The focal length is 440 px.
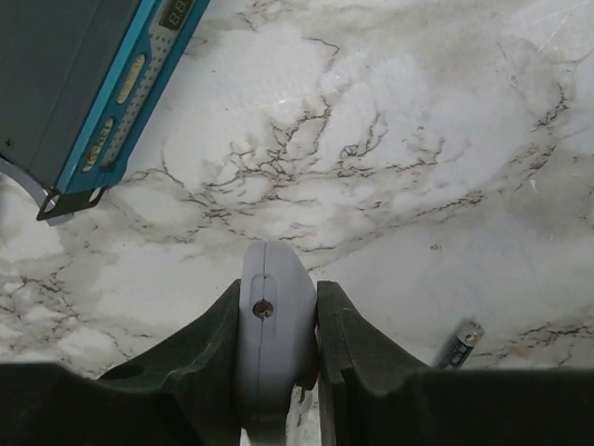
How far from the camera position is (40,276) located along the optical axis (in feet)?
0.917

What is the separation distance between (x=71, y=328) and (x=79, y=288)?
0.100 ft

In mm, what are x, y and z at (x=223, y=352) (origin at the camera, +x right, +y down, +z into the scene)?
(-15, 27, 90)

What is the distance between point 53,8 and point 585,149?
236 mm

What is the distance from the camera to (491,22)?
0.607 feet

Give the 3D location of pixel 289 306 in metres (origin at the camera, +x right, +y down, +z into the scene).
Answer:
(-0.002, 0.021, 0.110)

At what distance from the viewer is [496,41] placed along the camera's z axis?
0.186m

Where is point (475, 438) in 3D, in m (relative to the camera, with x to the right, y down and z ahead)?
(0.013, 0.015, 0.030)

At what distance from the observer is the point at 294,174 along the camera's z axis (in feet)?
0.726

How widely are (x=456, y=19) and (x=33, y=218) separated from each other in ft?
0.852

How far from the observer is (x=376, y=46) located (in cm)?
19.9

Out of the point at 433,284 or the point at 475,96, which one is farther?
the point at 433,284

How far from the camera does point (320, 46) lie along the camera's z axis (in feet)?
0.673

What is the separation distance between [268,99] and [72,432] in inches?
7.68

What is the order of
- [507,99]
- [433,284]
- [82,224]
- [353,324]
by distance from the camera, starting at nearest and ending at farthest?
[353,324] → [507,99] → [433,284] → [82,224]

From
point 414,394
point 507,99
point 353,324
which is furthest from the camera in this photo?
point 507,99

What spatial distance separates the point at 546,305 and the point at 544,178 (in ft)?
0.200

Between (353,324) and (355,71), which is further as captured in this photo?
(355,71)

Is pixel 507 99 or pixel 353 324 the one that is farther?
pixel 507 99

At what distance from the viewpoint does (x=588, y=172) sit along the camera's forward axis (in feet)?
0.612

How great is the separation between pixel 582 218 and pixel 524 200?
0.026 meters

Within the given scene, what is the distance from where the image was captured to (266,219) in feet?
0.757

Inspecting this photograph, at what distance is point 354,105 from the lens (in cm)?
20.7
